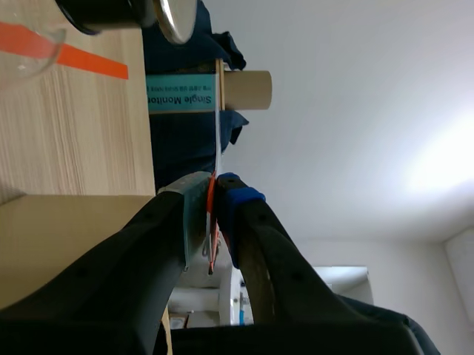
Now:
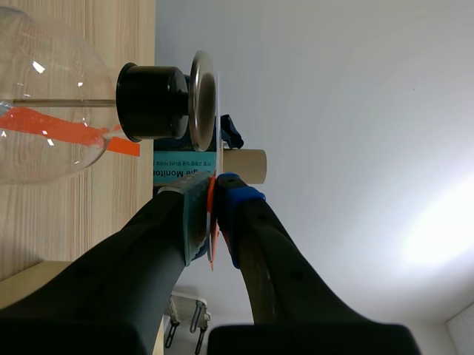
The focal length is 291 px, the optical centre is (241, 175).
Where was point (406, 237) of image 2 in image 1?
[415, 164]
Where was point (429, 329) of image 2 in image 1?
[426, 249]
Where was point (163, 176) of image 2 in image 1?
[159, 103]
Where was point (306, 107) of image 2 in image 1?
[316, 22]
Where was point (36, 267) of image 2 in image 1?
[18, 201]
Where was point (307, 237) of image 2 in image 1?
[314, 166]
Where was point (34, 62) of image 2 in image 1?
out of view
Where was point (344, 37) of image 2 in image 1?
out of view
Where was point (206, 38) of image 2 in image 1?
out of view
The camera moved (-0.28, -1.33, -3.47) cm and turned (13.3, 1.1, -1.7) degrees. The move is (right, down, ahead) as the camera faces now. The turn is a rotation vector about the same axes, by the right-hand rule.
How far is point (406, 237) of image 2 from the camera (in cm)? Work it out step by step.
Same point in image 1: (415, 164)
Lens distortion: small
With the camera's turn undone = (415, 164) rotated by (-13.3, -1.1, 1.7) degrees = (410, 237)
Disparity in x = 410 - 406 = 4 px, too small to triangulate
Depth ≈ 148.6 cm
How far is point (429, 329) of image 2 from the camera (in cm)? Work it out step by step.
Same point in image 1: (426, 249)
Lens distortion: small
With the camera's turn undone = (426, 249) rotated by (-13.3, -1.1, 1.7) degrees = (432, 332)
Disparity in x = 432 - 429 = 3 px, too small to triangulate
Depth ≈ 217.7 cm
